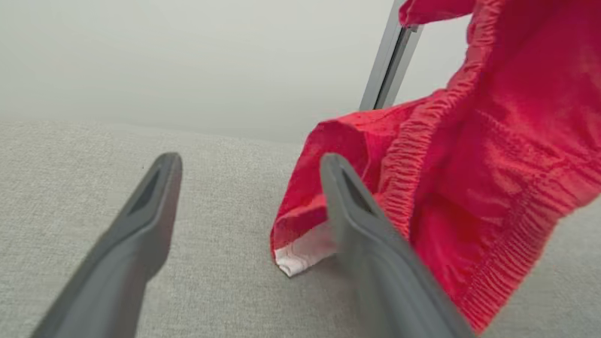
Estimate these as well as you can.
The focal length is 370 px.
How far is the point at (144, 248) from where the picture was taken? 7.5 cm.
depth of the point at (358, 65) 69.3 cm.
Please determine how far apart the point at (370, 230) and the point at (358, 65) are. 65.4 cm.
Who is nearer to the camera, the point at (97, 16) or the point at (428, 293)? The point at (428, 293).
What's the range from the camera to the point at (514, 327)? 27.7 cm.
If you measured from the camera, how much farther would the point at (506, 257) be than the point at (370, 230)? 8.6 cm.
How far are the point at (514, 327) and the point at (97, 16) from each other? 70.4 cm.
